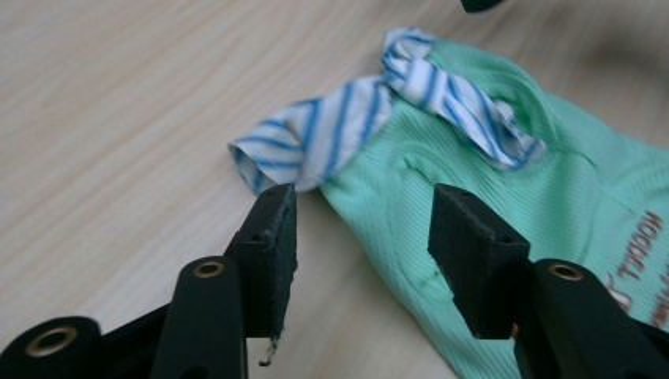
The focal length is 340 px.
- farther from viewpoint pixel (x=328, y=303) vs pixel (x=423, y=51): Pixel (x=423, y=51)
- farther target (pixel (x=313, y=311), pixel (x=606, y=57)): Pixel (x=606, y=57)
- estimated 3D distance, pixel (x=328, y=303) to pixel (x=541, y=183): 12.7 cm
